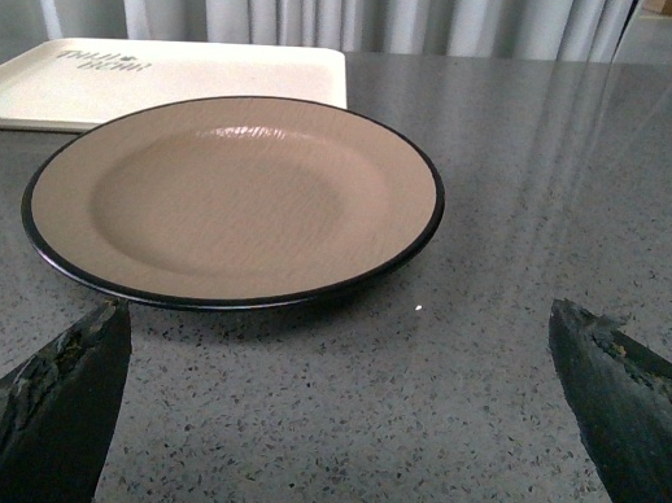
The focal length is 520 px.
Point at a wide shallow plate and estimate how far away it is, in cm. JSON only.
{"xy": [230, 201], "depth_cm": 32.8}
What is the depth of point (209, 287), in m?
0.214
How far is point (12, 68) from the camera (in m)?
0.590
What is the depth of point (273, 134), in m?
0.372
